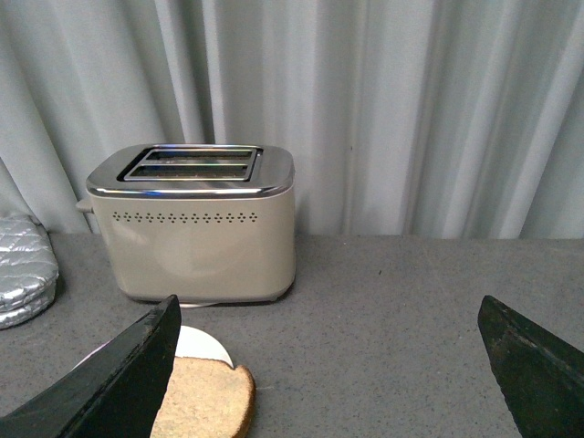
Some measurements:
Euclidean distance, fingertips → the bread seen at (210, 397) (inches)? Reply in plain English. 12 inches in a straight line.
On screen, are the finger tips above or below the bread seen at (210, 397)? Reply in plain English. In the image, the finger tips are above the bread seen at (210, 397).
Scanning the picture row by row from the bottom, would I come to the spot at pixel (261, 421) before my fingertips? Yes.
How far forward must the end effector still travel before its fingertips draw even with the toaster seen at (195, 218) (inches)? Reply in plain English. Approx. 11 inches.
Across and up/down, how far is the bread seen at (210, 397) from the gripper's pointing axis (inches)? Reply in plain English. To center the bread seen at (210, 397) on the tool axis, the gripper moves 3 inches to the left and 10 inches down.
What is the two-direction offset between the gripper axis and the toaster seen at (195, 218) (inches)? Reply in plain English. It's 5 inches to the left and 5 inches down in the gripper's frame.
